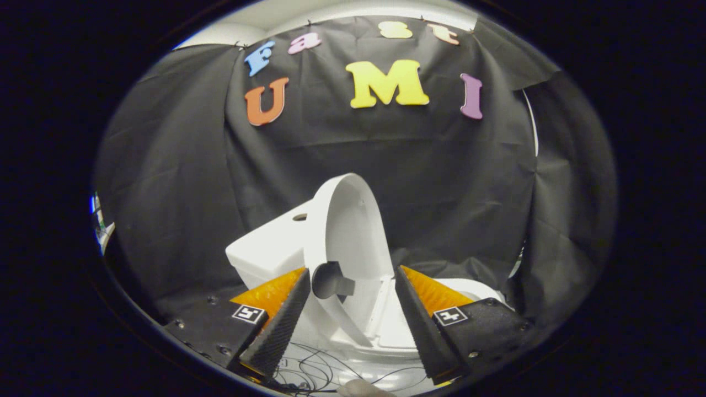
Q1. Estimate the distance between the camera and the white toilet located at (265, 251). Report lengths in centimeters. Number only.
A1. 21.9

Q2. the depth at the surface at (442, 130) in centimeters? Number only.
A2. 78.3

Q3. Estimate how far from the lens the surface at (449, 256) is. Report lengths in centimeters. Number only.
A3. 102.2

Q4. i need the depth for the surface at (373, 121)
Report lengths in centimeters. Number only.
A4. 82.3

Q5. Estimate the camera's range to the surface at (491, 267). Report lengths in centimeters. Number only.
A5. 85.2

Q6. How far is the surface at (272, 100) from where the picture was taken in centimeters? Number only.
A6. 79.7

